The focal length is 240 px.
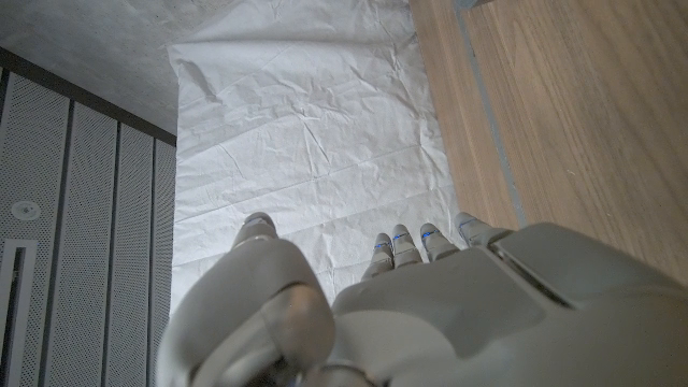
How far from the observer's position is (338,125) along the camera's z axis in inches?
26.00

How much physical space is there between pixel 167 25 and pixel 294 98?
2.297ft

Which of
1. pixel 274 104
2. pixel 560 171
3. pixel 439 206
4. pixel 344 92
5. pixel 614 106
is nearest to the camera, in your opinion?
pixel 614 106

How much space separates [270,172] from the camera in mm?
690

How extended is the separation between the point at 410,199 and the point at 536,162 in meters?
0.352

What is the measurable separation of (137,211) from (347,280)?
54.70 inches

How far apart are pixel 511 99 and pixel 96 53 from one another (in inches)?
60.42

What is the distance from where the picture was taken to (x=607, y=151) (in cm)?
16.3

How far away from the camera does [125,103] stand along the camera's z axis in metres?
1.295

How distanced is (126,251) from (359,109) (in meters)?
1.401

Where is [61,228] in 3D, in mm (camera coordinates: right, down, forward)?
(-1212, 90, 1020)

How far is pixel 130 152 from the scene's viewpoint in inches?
53.03

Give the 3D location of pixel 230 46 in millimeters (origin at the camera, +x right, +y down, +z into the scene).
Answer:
(-397, -506, 826)

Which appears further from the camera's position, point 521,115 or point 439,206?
point 439,206

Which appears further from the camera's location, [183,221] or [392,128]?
[183,221]

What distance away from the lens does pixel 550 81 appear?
0.666 feet

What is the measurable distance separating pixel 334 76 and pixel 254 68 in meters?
0.299

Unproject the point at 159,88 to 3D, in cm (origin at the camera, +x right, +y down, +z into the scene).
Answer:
(-96.2, -55.7, 123.5)

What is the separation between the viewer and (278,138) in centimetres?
70.4

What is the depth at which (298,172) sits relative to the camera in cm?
66.8

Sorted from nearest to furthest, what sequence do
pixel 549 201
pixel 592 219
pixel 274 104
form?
1. pixel 592 219
2. pixel 549 201
3. pixel 274 104

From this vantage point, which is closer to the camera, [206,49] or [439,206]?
[439,206]

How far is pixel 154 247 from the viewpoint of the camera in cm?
138.6
